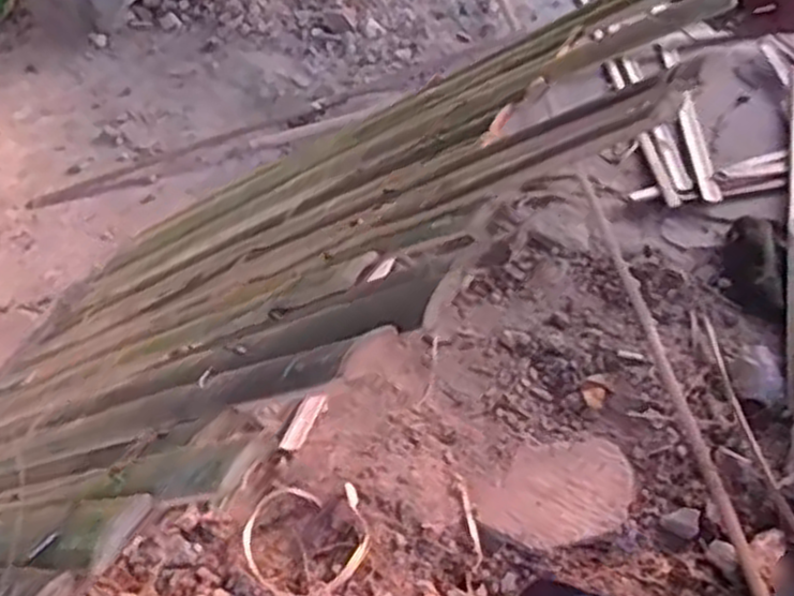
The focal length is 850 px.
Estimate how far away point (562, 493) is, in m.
1.01
